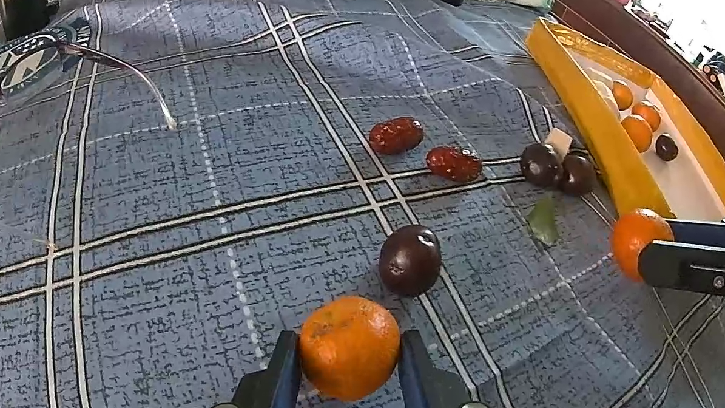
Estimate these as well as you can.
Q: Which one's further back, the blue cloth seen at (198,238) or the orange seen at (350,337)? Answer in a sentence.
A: Given the blue cloth seen at (198,238) and the orange seen at (350,337), the farther one from the lens is the blue cloth.
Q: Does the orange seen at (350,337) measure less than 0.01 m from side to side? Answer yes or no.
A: No.
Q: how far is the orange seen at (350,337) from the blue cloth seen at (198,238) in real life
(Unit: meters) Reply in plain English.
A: Straight-line distance, the blue cloth seen at (198,238) to the orange seen at (350,337): 0.083 m.
